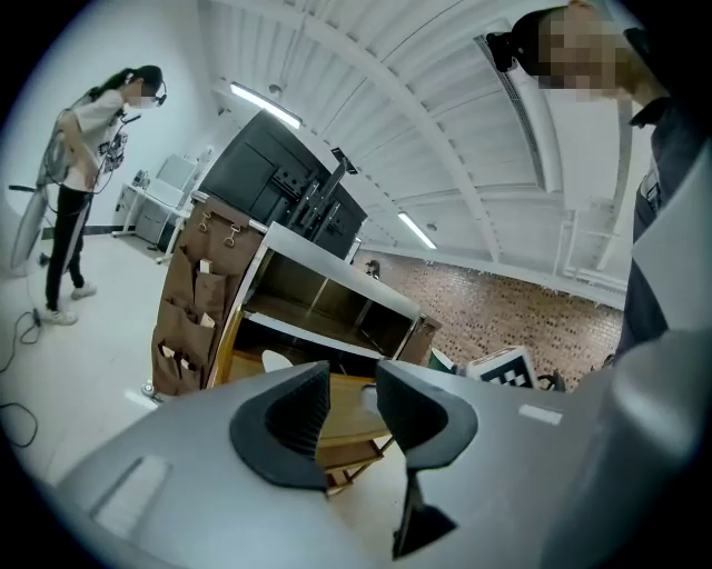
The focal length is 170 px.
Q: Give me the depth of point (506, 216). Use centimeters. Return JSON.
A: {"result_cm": 194.4}
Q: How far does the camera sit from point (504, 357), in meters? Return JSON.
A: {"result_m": 0.120}
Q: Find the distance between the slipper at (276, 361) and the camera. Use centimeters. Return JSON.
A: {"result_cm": 48.4}
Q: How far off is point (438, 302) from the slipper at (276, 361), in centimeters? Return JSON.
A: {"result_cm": 368.6}
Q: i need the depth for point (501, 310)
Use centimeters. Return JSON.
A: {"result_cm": 247.3}
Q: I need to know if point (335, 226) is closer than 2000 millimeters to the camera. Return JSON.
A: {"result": true}
